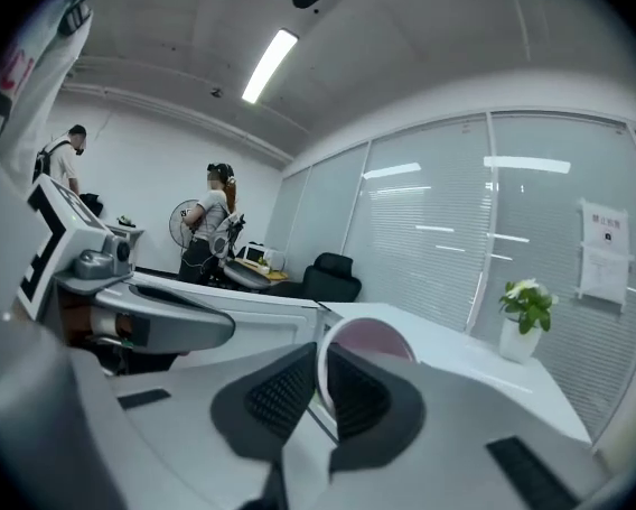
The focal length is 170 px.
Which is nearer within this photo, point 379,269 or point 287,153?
point 379,269

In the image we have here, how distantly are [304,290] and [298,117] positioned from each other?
317.1 centimetres

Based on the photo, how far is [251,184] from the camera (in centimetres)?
298.2

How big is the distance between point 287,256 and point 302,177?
49.57 inches

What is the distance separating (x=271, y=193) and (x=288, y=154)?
864 mm

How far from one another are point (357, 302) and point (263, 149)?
302.6 centimetres

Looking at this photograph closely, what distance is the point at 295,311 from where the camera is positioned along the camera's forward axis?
29.0 centimetres

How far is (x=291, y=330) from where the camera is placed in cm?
29.9

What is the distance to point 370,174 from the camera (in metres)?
1.440

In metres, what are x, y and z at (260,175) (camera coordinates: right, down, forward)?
(-1.132, -1.553, 3.047)

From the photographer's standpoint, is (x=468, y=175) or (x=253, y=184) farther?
(x=253, y=184)

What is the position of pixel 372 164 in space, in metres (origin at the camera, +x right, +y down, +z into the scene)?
(0.506, -0.863, 1.440)

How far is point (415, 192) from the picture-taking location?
1.057 m

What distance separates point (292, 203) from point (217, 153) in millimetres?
1791

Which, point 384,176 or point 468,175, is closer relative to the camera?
point 468,175

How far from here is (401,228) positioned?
3.622ft

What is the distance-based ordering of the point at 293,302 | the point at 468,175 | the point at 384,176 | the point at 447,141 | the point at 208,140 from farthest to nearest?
the point at 208,140
the point at 384,176
the point at 447,141
the point at 468,175
the point at 293,302

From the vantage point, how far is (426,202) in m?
0.987

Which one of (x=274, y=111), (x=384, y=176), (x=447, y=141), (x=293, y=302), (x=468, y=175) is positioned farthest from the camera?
(x=274, y=111)

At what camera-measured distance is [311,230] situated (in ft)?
6.478

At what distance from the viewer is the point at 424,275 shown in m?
0.912

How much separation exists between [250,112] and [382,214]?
124.85 inches

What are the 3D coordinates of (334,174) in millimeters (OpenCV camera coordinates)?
(186, -955, 1877)
